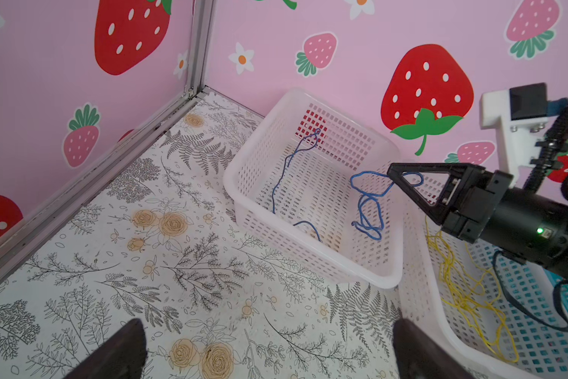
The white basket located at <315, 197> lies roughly 16.8 in from the fingertips.
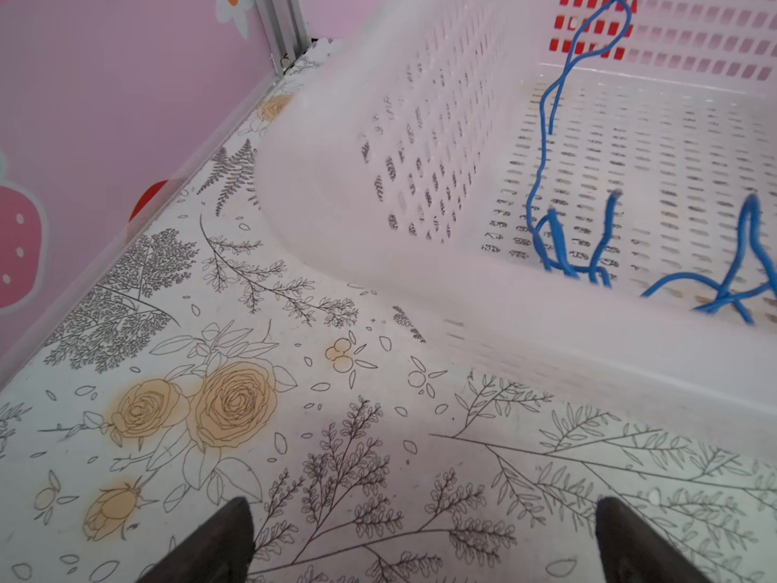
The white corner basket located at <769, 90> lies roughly 14.7 in from the fingertips.
